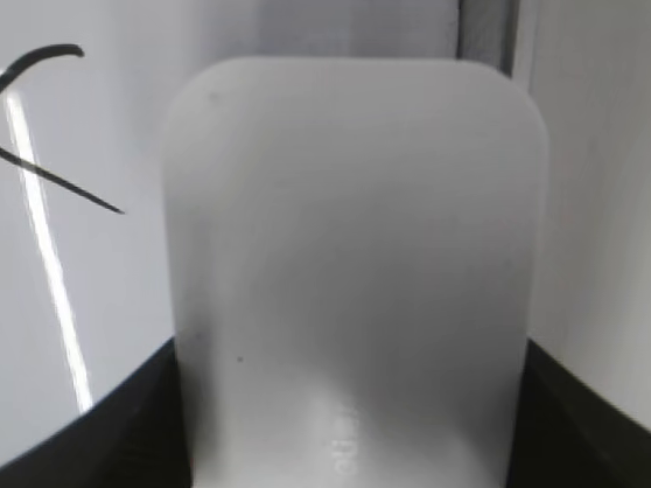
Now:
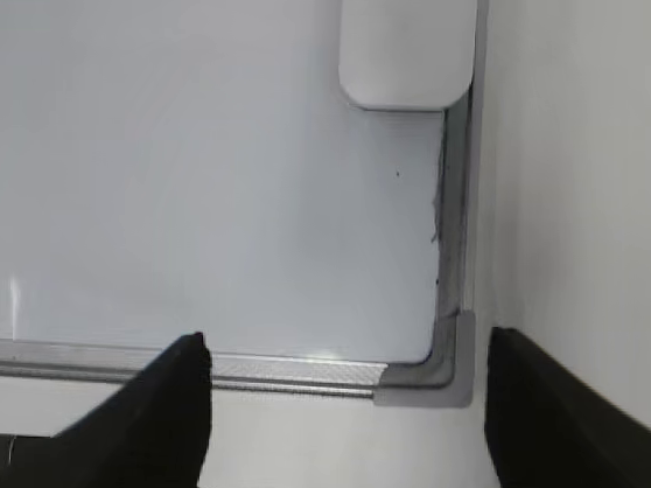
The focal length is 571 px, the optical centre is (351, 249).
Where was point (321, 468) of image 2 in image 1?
out of view
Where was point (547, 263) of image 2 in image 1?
out of view
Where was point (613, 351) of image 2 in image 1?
out of view
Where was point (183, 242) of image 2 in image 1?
out of view
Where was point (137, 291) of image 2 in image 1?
out of view
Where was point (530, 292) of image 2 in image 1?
out of view
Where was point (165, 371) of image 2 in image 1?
on the gripper
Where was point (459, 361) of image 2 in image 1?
out of view
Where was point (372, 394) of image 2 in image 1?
out of view
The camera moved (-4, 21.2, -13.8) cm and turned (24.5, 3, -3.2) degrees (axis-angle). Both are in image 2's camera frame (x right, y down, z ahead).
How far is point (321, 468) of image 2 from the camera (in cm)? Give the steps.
Same point in image 1: out of view, so can't triangulate
Depth: about 28.9 cm
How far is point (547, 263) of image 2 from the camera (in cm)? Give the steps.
Same point in image 1: out of view, so can't triangulate
Depth: about 29.0 cm
